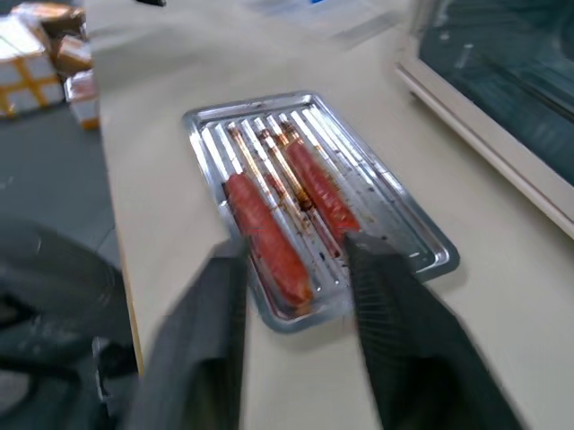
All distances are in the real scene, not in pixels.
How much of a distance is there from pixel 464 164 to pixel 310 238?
176mm

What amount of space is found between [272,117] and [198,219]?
0.135 m

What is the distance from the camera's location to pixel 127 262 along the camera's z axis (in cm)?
24.3

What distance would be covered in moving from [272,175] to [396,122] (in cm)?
15.6

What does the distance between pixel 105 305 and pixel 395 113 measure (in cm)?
41.3

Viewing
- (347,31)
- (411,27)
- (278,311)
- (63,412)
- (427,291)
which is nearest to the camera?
(427,291)

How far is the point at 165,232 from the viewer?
10.26 inches

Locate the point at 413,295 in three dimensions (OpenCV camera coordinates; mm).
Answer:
(26, 16, 69)

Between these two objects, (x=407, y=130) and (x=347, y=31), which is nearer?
(x=407, y=130)

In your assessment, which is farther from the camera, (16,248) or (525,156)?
(16,248)

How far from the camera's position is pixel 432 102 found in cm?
33.9

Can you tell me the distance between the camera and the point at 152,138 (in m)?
0.328

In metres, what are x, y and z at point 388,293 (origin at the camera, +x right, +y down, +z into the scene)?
(0.021, 0.015, 0.069)

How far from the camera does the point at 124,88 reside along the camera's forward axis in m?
0.388

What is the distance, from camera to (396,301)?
6.7 cm

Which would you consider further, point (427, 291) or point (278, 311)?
point (278, 311)

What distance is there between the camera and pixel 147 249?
25.0 centimetres

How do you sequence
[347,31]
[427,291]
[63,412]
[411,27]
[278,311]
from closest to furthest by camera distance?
1. [427,291]
2. [278,311]
3. [411,27]
4. [347,31]
5. [63,412]

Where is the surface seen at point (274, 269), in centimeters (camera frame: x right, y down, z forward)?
(-0.5, 3.4, 22.2)

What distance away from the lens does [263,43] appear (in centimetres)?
47.2

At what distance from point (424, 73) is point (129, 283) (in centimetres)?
32.4

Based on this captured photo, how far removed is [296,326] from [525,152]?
211 millimetres

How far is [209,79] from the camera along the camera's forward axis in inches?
15.88
